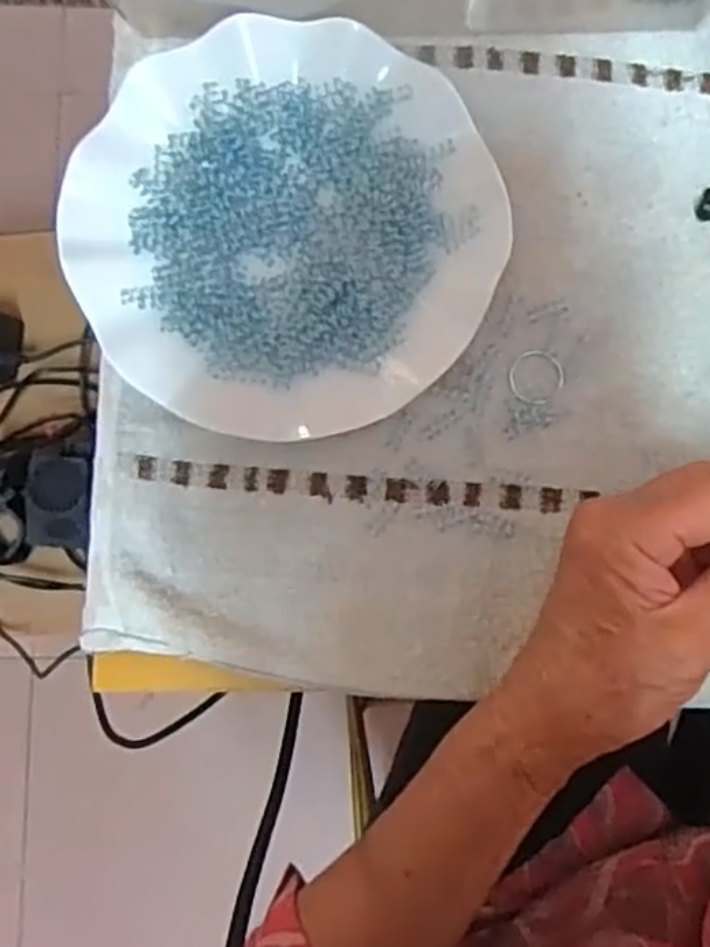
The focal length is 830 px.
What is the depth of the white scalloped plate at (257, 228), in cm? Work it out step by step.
Opposite edges: (56, 228), (512, 228)
True size ≈ 20.4 cm
Size in pixels = 512 − 56 = 456 px
Depth = focal length × true size / size in pixels = 830 × 20.4 / 456 = 37.1 cm
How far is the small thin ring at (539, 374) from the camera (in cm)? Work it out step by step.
Opposite edges: (506, 378), (565, 378)
True size ≈ 2.7 cm
Size in pixels = 565 − 506 = 59 px
Depth = focal length × true size / size in pixels = 830 × 2.7 / 59 = 38.0 cm
